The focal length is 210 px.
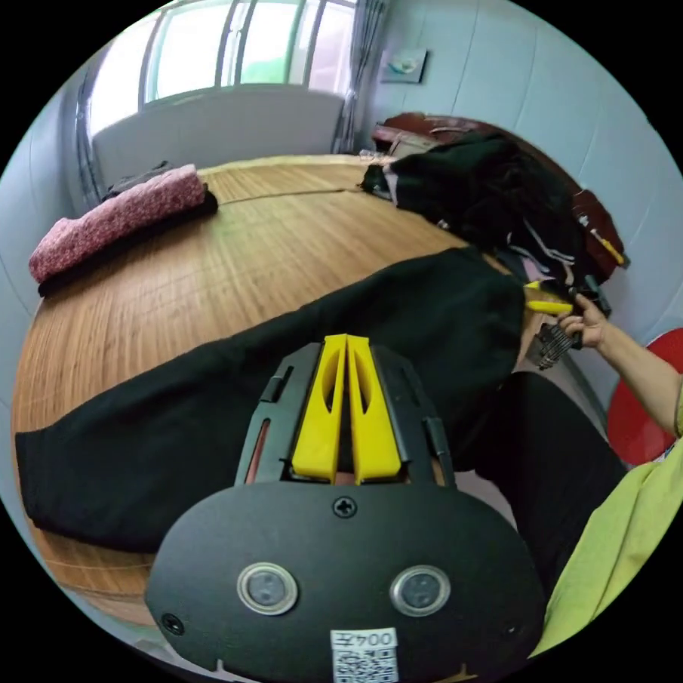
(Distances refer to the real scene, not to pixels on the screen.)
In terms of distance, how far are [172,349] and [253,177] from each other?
3.214 ft

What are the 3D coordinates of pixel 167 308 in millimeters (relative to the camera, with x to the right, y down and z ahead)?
(-307, -58, 299)

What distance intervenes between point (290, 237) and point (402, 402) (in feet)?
1.614

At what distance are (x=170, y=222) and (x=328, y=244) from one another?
0.476 metres

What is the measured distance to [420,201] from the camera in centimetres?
70.9

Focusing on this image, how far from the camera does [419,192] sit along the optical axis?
0.703m

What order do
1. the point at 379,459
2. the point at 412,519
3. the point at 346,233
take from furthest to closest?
the point at 346,233 > the point at 379,459 > the point at 412,519

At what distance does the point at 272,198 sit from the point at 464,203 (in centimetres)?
69.9

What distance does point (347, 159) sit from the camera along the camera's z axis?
4.494 feet

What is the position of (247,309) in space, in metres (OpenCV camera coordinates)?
(-0.150, -0.051, 0.320)

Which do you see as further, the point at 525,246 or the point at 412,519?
the point at 525,246

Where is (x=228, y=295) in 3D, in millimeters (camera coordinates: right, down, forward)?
(-195, -79, 333)

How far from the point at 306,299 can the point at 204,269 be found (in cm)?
23.3

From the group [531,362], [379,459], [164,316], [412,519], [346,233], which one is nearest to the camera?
[412,519]

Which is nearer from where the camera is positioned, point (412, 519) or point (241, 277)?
point (412, 519)

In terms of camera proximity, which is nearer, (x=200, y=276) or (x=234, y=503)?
(x=234, y=503)

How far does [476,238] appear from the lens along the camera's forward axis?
0.635 m

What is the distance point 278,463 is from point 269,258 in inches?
16.72

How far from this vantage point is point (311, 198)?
64.8cm

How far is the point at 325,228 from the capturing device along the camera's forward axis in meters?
0.512

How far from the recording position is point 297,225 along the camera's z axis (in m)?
0.508

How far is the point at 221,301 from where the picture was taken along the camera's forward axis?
324mm

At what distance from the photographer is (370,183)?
0.787 meters
